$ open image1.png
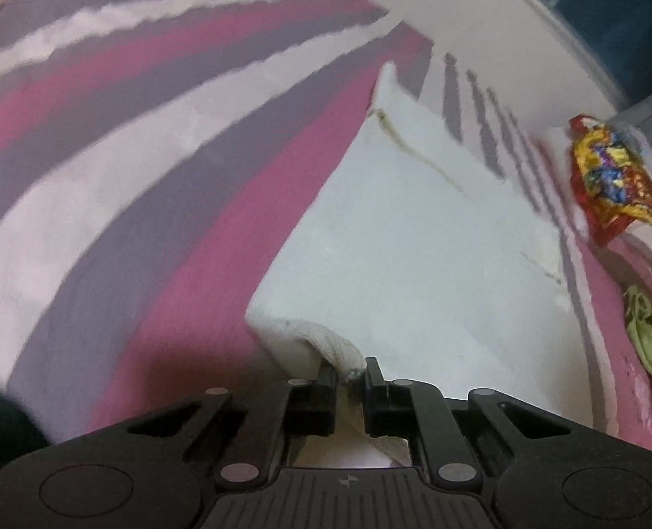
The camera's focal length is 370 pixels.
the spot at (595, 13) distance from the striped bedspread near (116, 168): 1.702 m
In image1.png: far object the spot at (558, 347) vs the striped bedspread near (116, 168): the spot at (558, 347)
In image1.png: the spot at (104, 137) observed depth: 0.204 m
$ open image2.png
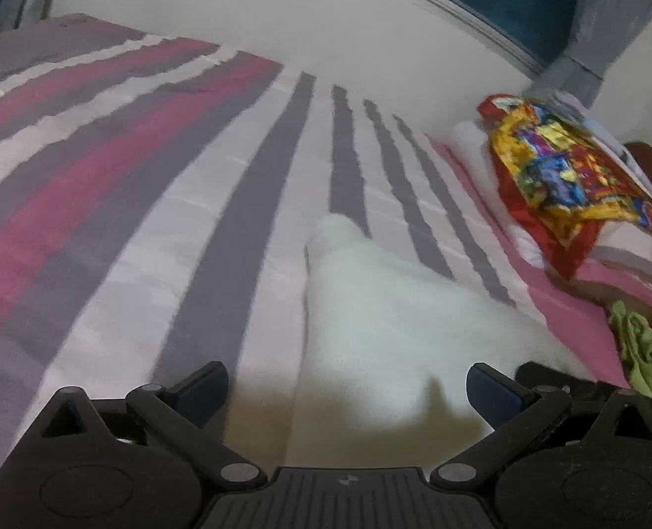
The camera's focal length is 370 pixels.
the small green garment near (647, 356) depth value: 0.446 m
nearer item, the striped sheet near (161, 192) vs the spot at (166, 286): the spot at (166, 286)
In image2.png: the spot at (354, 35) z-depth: 0.961 m
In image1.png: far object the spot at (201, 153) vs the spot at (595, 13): the spot at (595, 13)
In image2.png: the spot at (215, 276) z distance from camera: 0.256 m
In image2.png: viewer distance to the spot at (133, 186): 0.293 m
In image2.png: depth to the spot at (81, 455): 0.055 m
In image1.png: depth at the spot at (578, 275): 0.581 m
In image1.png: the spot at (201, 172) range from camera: 0.231 m
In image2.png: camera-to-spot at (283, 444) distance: 0.177 m
